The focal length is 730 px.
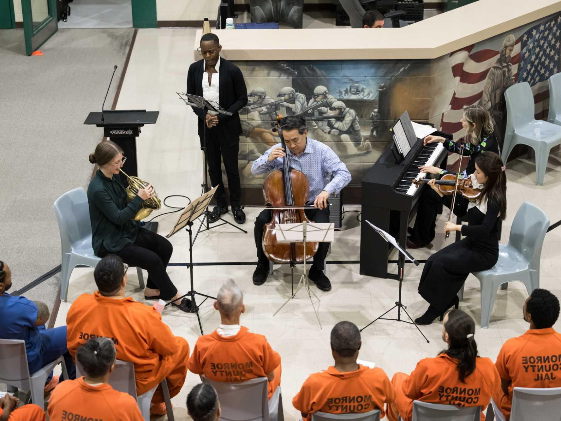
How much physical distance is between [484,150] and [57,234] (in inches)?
143

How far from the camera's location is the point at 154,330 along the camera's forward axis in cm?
388

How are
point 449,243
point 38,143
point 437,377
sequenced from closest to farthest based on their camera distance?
point 437,377
point 449,243
point 38,143

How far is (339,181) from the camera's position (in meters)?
5.61

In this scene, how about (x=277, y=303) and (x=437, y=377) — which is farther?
(x=277, y=303)

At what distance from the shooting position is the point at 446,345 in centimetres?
506

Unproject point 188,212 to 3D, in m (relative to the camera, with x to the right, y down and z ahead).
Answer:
(-0.59, 0.01, 4.68)

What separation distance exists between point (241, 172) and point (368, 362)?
309cm

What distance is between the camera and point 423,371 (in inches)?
141

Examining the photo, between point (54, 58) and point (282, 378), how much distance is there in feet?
22.1

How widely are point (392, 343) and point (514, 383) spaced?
4.49 ft

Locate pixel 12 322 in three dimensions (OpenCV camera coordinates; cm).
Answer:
(-145, 61, 397)

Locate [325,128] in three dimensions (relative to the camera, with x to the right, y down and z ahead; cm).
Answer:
(40, -74, 659)

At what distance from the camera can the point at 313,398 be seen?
136 inches

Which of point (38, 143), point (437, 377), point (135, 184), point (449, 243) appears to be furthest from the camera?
point (38, 143)

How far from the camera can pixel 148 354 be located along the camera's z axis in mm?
3918

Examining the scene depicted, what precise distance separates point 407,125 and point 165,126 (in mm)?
3275

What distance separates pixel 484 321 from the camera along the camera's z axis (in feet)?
17.0

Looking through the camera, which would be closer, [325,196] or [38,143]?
[325,196]

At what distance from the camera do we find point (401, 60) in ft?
20.7

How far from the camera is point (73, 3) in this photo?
1203 centimetres

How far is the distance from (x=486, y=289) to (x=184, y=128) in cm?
426

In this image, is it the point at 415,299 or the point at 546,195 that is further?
the point at 546,195
